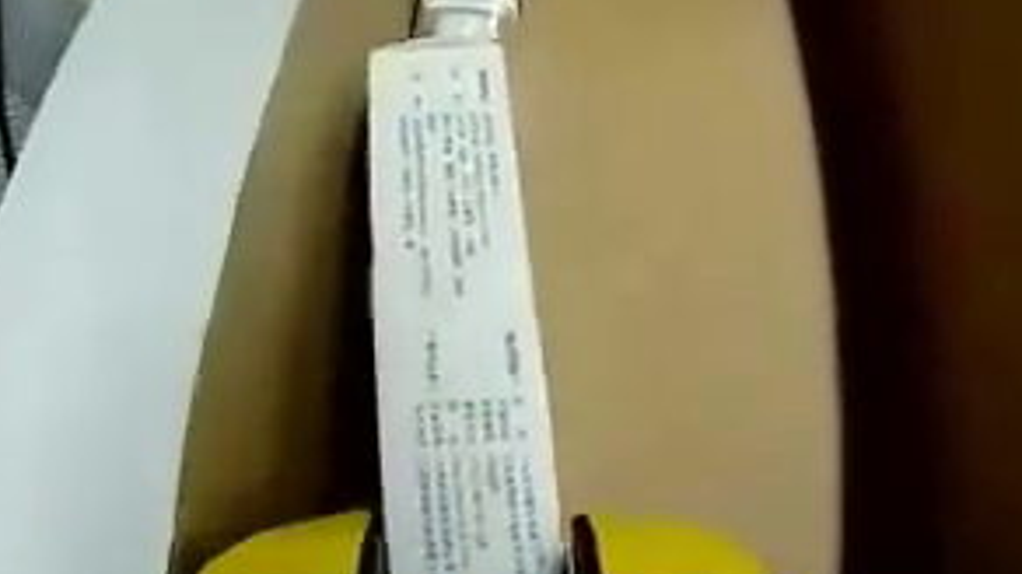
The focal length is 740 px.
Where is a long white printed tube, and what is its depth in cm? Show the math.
Location: (460, 313)
Edges: (375, 366), (539, 350)
Apparent size = √((539 - 375)² + (366 - 350)²) = 165 px
Actual size ≈ 2.7 cm
Depth = focal length × actual size / apparent size = 740 × 2.7 / 165 = 12.1 cm
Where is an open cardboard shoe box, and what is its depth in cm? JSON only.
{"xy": [1002, 169], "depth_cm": 13.8}
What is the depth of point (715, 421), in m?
0.170
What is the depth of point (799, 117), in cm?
21.0
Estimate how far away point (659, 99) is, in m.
0.214
